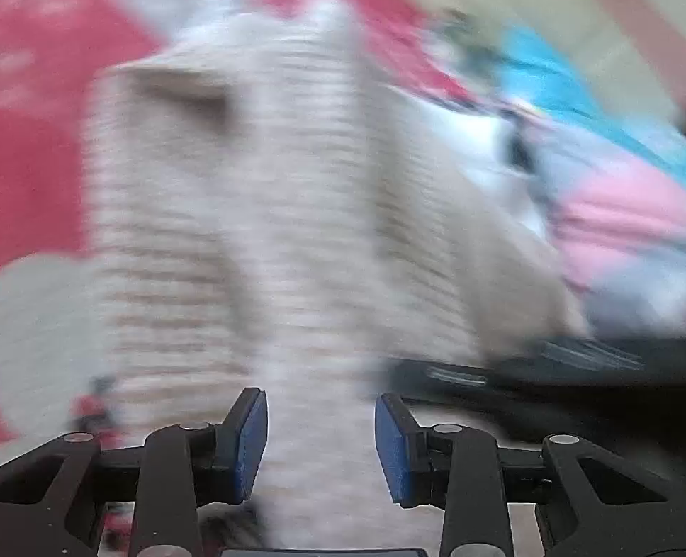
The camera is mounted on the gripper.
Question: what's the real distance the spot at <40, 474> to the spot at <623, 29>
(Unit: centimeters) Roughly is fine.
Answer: 145

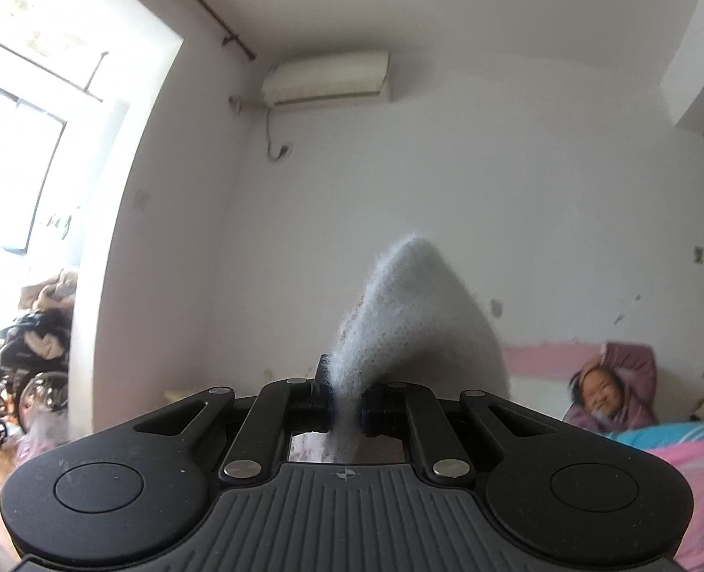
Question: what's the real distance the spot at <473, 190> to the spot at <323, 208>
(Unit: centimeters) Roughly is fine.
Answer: 75

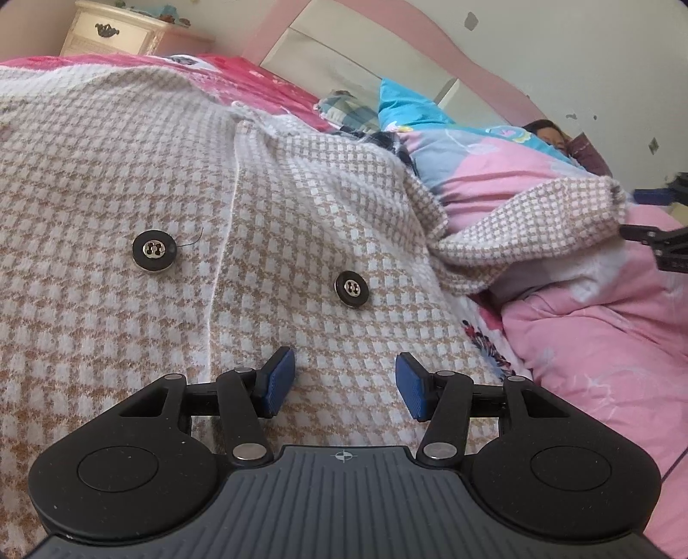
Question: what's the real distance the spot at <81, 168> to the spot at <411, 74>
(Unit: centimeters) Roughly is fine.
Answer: 114

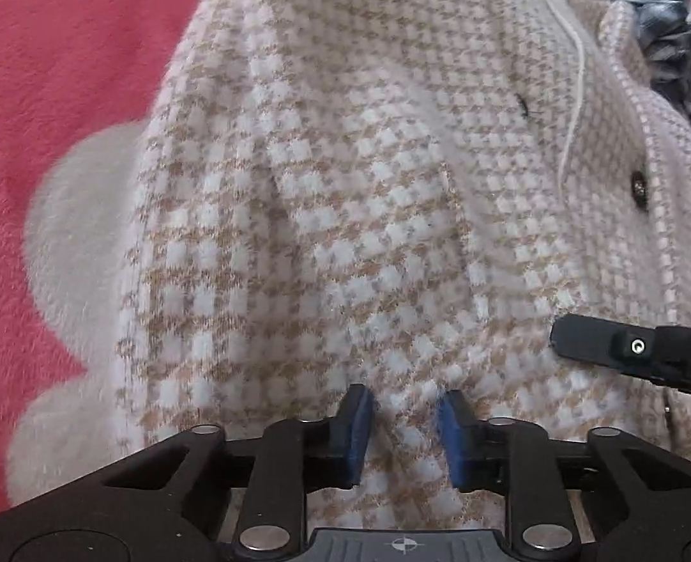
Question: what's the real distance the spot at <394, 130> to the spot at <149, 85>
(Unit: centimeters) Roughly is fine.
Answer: 10

